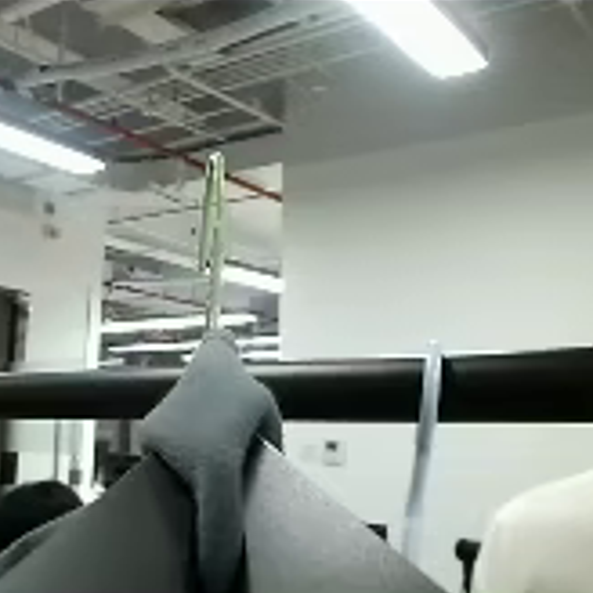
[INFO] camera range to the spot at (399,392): 14 in.
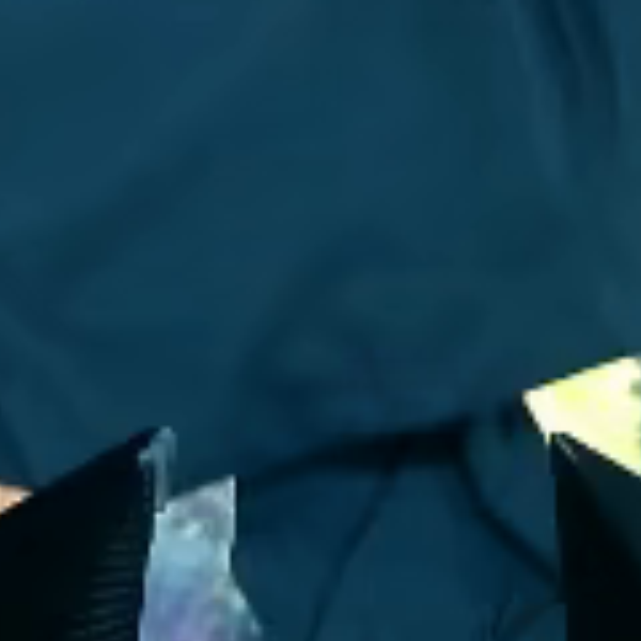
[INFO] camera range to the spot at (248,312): 12 in.
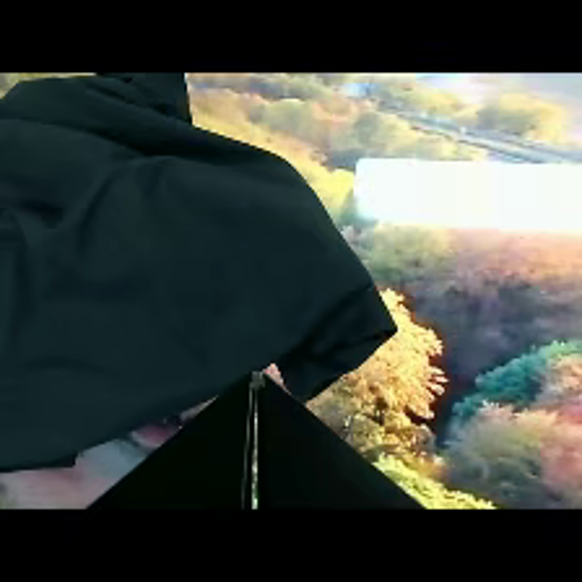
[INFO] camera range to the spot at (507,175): 15 in.
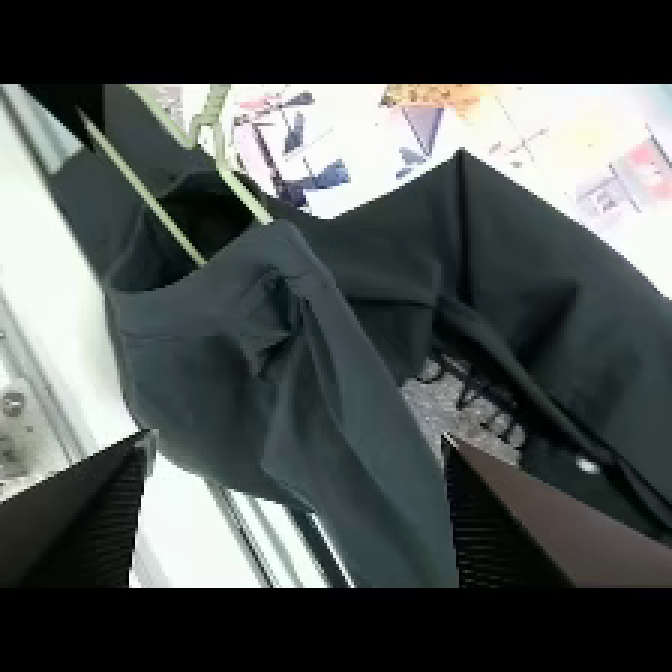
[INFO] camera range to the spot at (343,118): 21 in.
